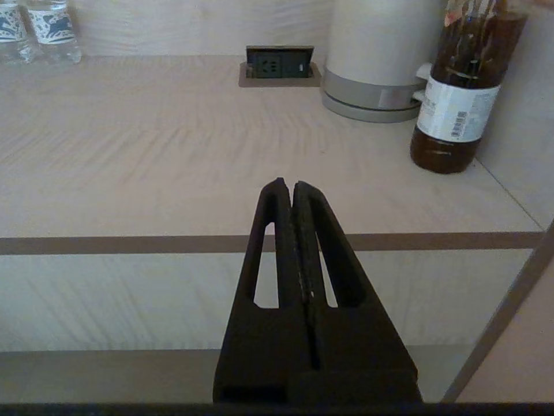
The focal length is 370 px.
- How far into the scene is pixel (268, 56), counting from the camera?
- about 60 cm
- Range to pixel (116, 379)?
- about 91 cm
- How much farther off is pixel (160, 123) than pixel (119, 316)?
- about 13 cm
- If you stretched a string from pixel (160, 123) straight to pixel (537, 143), how long would it be?
- about 40 cm
- Estimate how far from the lens pixel (537, 143) is.
- about 32 cm
- Straight-line distance, pixel (119, 316) to pixel (541, 157)?
- about 40 cm
- Straight-line distance, pixel (116, 379) to pixel (268, 56)?
- about 83 cm
- From the camera, how far is pixel (450, 52)?
- about 32 cm
